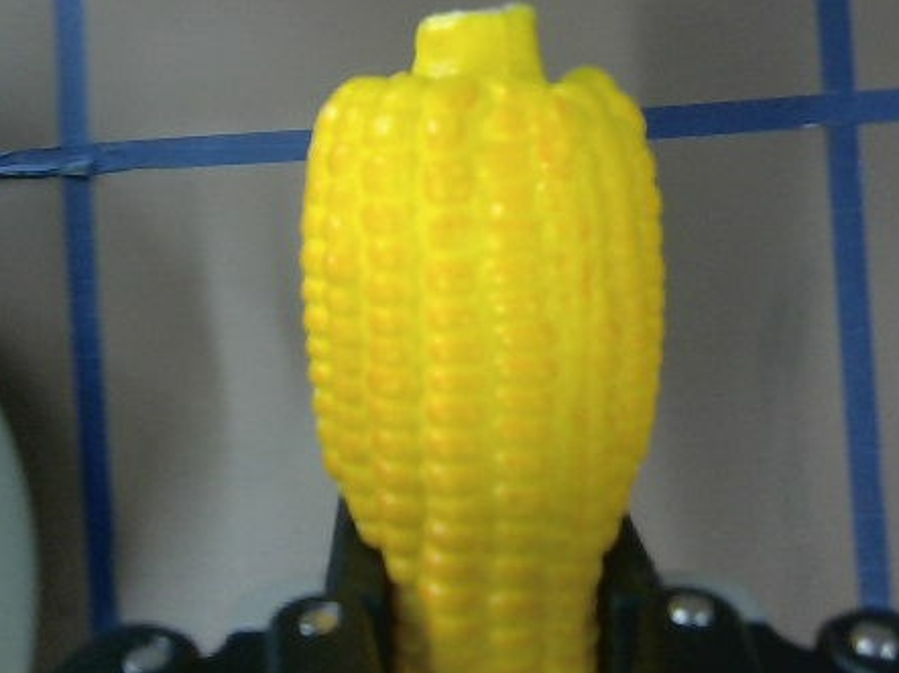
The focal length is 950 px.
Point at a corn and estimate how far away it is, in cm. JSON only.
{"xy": [487, 273], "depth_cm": 12.1}
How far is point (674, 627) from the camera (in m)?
0.115
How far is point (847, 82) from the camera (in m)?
0.286
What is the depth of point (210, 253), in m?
0.304
